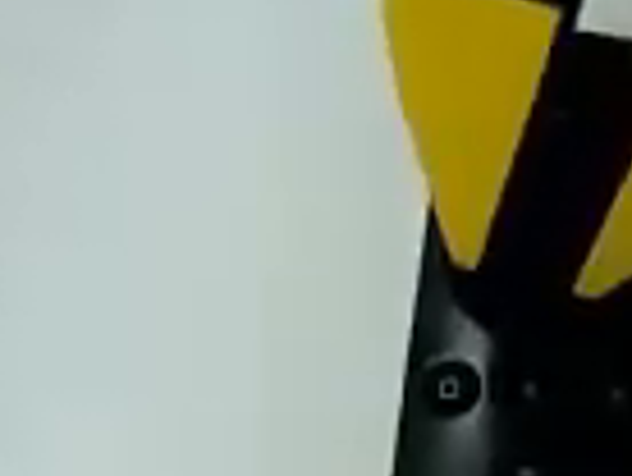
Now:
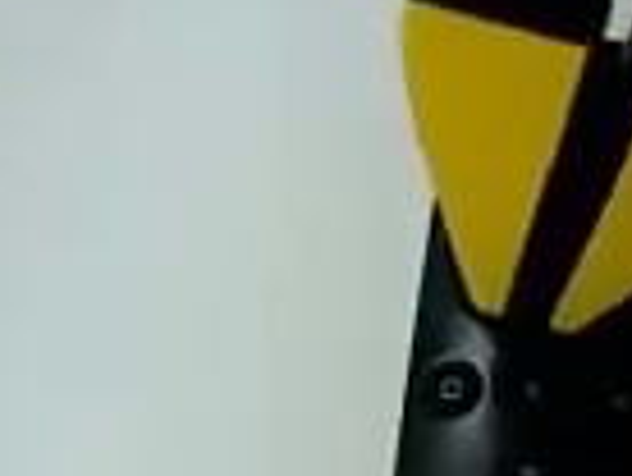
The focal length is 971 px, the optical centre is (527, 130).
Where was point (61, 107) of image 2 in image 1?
[55, 109]
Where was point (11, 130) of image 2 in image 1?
[5, 133]
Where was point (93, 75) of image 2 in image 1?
[86, 77]
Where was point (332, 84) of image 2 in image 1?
[325, 82]
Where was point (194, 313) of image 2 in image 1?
[188, 314]
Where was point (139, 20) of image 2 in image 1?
[132, 21]
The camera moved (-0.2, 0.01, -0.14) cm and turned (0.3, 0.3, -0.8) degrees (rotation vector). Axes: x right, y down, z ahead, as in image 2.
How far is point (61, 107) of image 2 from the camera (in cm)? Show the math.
Same point in image 1: (55, 109)
Lens distortion: too large to triangulate
Depth by eye ≈ 17.4 cm
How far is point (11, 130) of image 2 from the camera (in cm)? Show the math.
Same point in image 1: (5, 133)
Lens distortion: too large to triangulate
Depth by eye ≈ 17.0 cm
